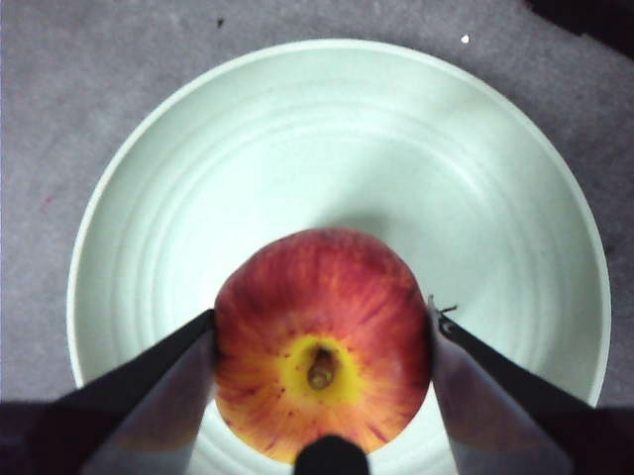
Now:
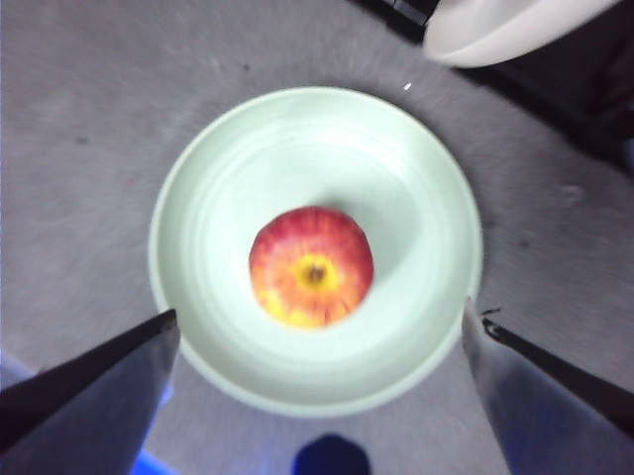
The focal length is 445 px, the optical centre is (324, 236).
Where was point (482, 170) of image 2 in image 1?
[590, 165]
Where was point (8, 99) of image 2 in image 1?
out of view
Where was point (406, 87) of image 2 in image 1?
[464, 40]
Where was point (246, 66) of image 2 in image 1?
[219, 21]
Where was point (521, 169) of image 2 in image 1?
out of view
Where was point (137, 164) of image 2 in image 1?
[60, 173]
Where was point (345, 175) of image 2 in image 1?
[373, 180]
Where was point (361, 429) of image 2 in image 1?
out of view
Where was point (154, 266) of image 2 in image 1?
[74, 333]
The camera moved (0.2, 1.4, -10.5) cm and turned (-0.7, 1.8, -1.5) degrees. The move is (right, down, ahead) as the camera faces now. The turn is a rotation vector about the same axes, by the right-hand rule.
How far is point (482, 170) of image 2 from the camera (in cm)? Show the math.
Match in image 1: (590, 165)
Lens distortion: small
Without the rotation = (590, 165) rotated by (0.7, -1.8, 1.5) degrees = (574, 167)
Shift in x = 574 - 482 = 92 px
Pixels from centre = 574 - 324 = 250 px
Depth = (focal length × move right - pixels from centre × move ahead) / shift = (445 × 0.2 - 250 × (-10.5)) / 92 = (89 - (-2625)) / 92 = 2714 / 92 = 29.5 cm
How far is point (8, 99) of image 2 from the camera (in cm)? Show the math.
Match in image 1: out of view, so can't triangulate
Depth by eye ≈ 30.8 cm
